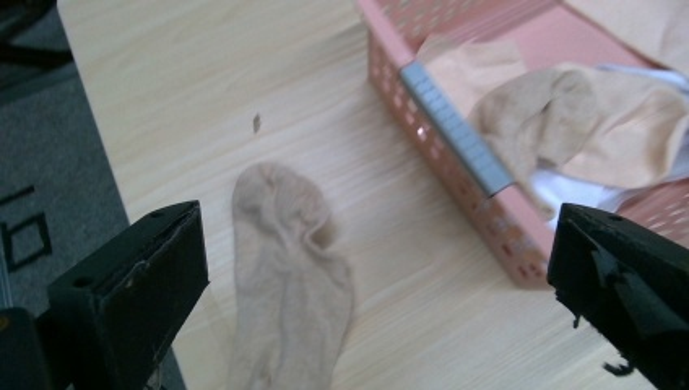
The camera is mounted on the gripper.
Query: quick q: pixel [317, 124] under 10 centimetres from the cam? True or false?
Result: False
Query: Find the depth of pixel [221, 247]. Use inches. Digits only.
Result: 9.4
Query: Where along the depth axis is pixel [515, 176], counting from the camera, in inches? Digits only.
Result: 7.7
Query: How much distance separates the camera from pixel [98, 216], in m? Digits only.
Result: 0.896
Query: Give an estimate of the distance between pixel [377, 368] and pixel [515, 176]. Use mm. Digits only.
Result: 140
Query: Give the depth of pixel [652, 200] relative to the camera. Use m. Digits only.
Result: 0.234
